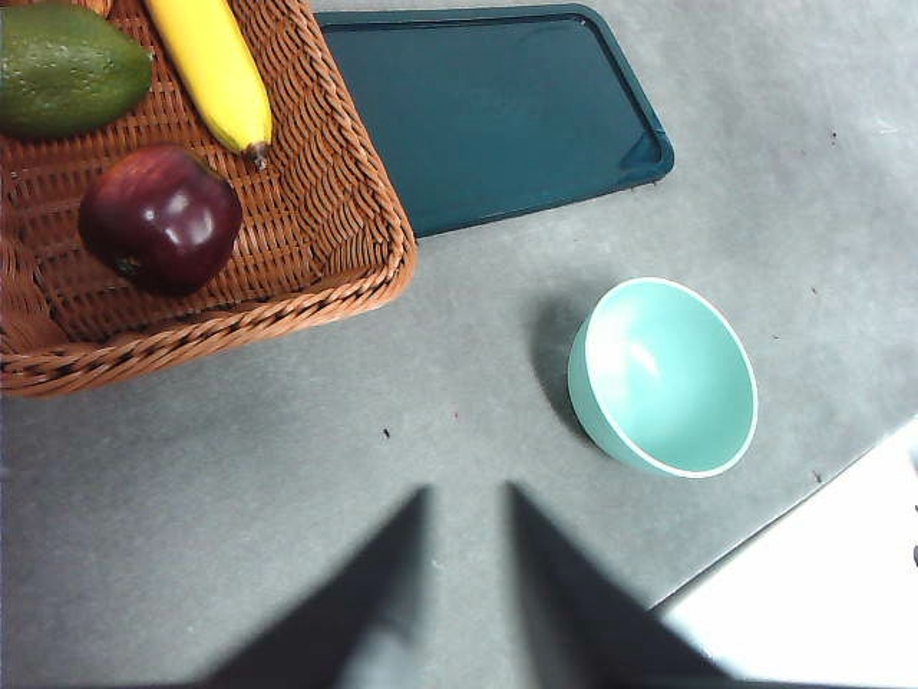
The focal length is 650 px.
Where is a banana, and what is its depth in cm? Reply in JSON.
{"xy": [217, 65], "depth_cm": 33.0}
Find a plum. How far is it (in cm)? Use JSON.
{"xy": [162, 218], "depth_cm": 27.5}
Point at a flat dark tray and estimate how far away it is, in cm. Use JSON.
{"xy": [488, 116], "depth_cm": 45.8}
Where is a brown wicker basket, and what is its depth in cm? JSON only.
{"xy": [333, 244], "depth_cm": 35.1}
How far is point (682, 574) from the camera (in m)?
0.40
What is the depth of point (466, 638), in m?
0.33
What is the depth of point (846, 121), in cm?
65.7
